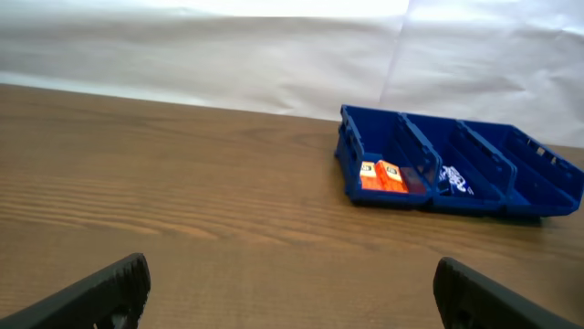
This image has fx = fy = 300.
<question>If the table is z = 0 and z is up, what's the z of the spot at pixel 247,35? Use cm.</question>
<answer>14.0 centimeters.</answer>
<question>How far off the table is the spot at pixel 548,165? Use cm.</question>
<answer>6.7 centimeters.</answer>
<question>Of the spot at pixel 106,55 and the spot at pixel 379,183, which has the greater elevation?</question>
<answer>The spot at pixel 106,55.</answer>
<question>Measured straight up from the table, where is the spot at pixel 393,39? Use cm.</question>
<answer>16.7 centimeters.</answer>
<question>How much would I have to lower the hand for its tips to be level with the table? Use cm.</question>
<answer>16.3 centimeters.</answer>
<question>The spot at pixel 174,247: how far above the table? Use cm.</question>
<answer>0.0 centimeters.</answer>
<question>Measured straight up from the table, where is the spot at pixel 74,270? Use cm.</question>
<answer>0.0 centimeters.</answer>
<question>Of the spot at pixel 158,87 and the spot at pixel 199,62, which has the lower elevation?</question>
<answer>The spot at pixel 158,87.</answer>
